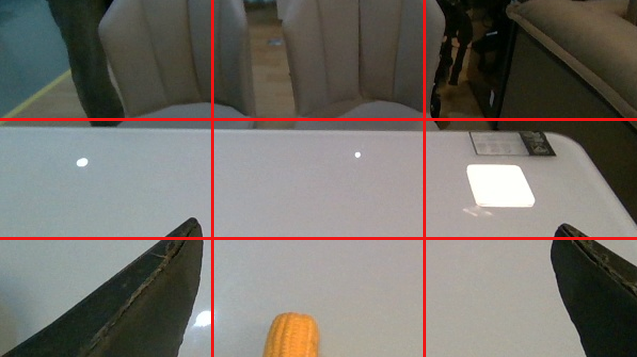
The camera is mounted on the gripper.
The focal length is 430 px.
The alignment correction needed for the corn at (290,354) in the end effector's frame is 5 centimeters left and 27 centimeters down.
